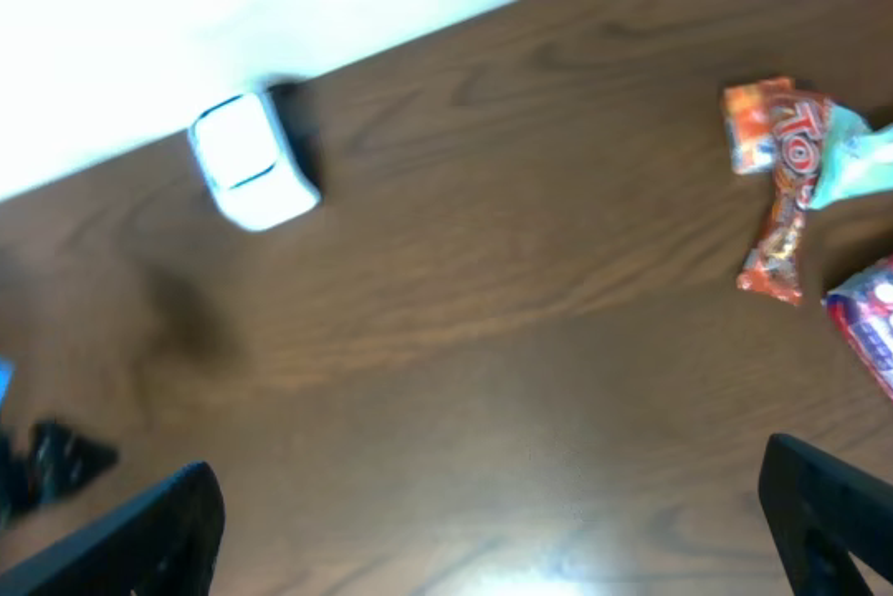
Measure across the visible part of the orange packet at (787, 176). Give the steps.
Actual span: about 16.9 cm
Edges: (768, 293), (801, 92)
Span in the image = sqrt((801 - 768)^2 + (293 - 92)^2) = 204 px
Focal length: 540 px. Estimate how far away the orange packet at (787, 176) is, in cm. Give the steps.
Distance from the camera = focal length * actual span / span in the image = 540 * 16.9 / 204 = 44.7 cm
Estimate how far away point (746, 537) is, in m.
0.439
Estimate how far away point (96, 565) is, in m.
0.067
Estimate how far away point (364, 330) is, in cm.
56.3
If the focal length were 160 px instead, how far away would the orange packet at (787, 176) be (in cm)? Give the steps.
Distance from the camera = focal length * actual span / span in the image = 160 * 16.9 / 204 = 13.3 cm
